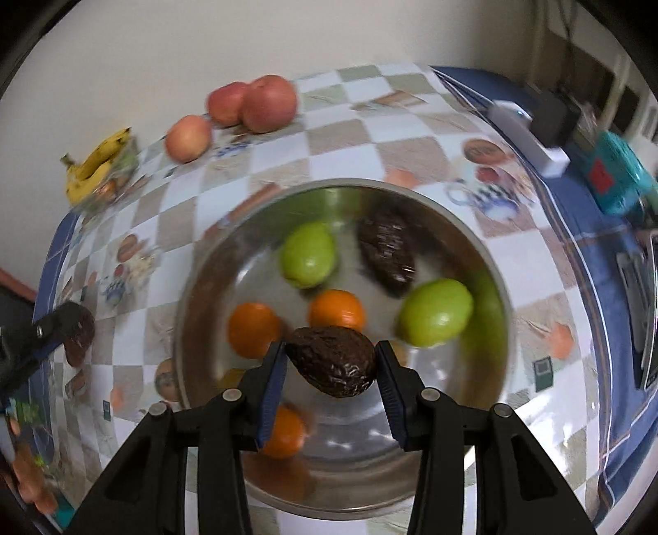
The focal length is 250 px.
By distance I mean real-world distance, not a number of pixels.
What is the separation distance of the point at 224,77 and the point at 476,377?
529mm

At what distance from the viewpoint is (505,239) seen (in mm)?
173

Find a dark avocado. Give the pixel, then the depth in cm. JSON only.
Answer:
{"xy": [333, 360], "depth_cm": 9.9}

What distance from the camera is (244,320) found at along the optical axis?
15.6 cm

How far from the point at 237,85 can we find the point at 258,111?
99mm

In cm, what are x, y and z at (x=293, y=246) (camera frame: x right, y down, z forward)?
(-2.3, -2.5, 16.9)

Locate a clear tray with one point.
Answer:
[123,168]

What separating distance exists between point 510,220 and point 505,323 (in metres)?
0.110

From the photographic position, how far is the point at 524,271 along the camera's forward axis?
161 mm

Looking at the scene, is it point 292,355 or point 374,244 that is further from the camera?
point 374,244

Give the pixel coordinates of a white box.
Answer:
[524,132]

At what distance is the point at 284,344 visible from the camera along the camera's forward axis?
116 mm

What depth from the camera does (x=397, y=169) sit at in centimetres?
21.0

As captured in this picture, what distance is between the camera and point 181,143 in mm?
260

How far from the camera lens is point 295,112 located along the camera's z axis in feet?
0.861

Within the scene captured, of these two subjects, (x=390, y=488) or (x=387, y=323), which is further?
(x=387, y=323)

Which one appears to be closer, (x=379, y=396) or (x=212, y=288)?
(x=379, y=396)

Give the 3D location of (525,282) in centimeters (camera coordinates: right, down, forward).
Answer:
(15.9, -0.1, 15.7)

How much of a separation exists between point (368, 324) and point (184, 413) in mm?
132

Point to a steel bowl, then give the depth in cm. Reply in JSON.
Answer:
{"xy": [500, 288], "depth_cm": 13.1}

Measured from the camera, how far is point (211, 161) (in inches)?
10.94
